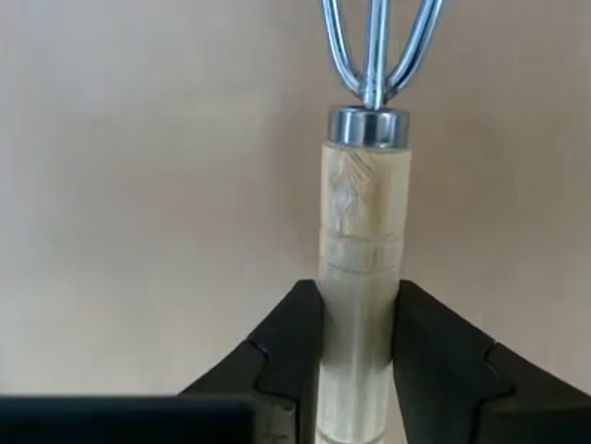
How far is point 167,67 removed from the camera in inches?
4.20

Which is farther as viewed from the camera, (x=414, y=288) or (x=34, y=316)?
(x=34, y=316)

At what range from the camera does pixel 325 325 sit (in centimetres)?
10.1

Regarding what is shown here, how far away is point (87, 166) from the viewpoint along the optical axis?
0.117m

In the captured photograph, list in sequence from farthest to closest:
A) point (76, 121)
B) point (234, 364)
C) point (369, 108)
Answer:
point (76, 121) → point (369, 108) → point (234, 364)

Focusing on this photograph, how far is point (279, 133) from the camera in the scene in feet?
0.359

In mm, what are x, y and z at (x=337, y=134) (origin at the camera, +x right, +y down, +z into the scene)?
(8, -17, 93)

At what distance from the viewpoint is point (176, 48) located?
105 mm

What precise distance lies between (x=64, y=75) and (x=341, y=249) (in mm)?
74

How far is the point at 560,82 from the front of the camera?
9.9cm

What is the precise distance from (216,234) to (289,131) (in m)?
0.032

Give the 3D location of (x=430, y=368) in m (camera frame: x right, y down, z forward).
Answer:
(0.020, 0.022, 0.072)

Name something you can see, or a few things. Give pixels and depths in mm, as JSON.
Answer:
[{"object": "fork", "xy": [365, 228], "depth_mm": 92}]

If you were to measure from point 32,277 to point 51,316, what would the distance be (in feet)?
0.041

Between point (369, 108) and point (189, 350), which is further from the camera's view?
point (189, 350)

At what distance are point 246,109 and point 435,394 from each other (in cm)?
7.1

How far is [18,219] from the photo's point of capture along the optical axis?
12.5 cm

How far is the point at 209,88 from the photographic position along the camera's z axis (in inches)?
4.23
